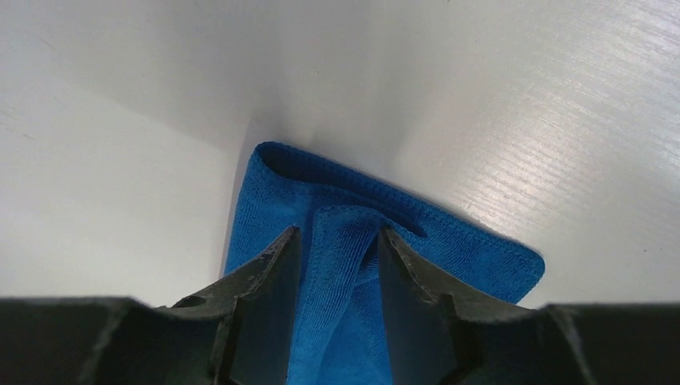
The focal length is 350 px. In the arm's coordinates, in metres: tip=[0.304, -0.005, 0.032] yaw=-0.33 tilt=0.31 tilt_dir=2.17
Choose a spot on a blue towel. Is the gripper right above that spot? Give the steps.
Blue towel: at (321, 180)
Going straight down, the gripper lands at: (345, 213)
Offset right in the image ≈ -0.013 m
Offset up in the image ≈ 0.011 m
Image right, in the arm's axes = (cos(yaw), sin(yaw)) = (cos(-0.33), sin(-0.33)) = (0.946, -0.324)
Image up, in the arm's axes = (-sin(yaw), cos(yaw)) = (0.324, 0.946)
Move = offset right × image right + offset up × image up = -0.013 × (0.946, -0.324) + 0.011 × (0.324, 0.946) = (-0.009, 0.015) m
New position = tip + move = (0.304, -0.005) + (-0.009, 0.015) = (0.295, 0.010) m
Distance to move = √((-0.009)² + 0.015²) = 0.017 m
Lined up (within 0.02 m)? 0.017 < 0.02, so yes
